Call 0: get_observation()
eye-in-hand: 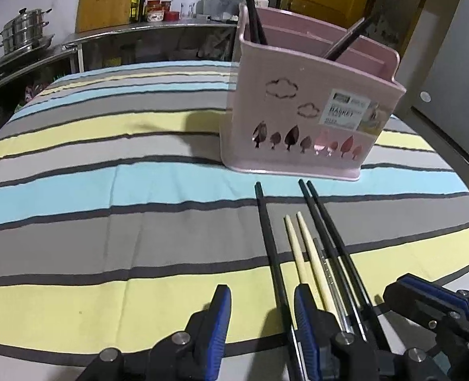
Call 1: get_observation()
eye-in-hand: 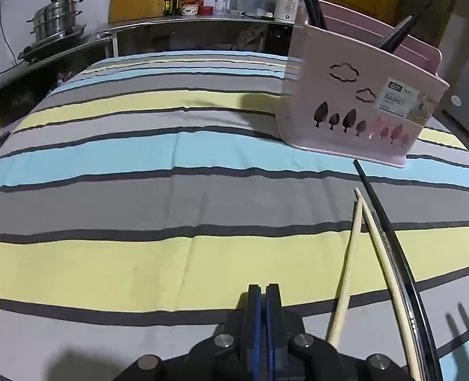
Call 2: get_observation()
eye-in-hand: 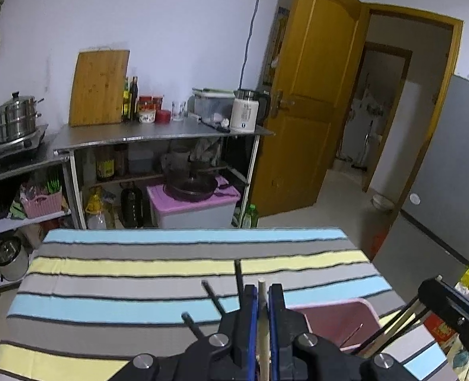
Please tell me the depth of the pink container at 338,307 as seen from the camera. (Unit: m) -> 0.220m or so.
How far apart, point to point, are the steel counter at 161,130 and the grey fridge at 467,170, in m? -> They're about 1.471m apart.
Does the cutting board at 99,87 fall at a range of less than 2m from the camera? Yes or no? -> yes
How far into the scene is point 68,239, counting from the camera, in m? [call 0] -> It's about 0.143m away.
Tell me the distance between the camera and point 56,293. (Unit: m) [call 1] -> Roughly 0.106m from the viewpoint.
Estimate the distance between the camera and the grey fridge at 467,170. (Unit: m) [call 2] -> About 0.703m.
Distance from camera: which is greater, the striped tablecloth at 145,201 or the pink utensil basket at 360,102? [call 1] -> It's the pink utensil basket.
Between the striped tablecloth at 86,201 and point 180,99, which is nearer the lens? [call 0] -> the striped tablecloth at 86,201
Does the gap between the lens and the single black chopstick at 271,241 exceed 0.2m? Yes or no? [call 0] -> no
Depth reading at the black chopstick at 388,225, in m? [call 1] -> Its depth is about 0.157m.
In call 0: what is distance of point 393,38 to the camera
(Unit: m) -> It's 2.734m away.
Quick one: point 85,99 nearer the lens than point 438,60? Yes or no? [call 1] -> no
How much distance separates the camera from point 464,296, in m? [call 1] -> Looks like 0.115m.
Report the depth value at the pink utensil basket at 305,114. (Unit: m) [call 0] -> That's 0.183m.
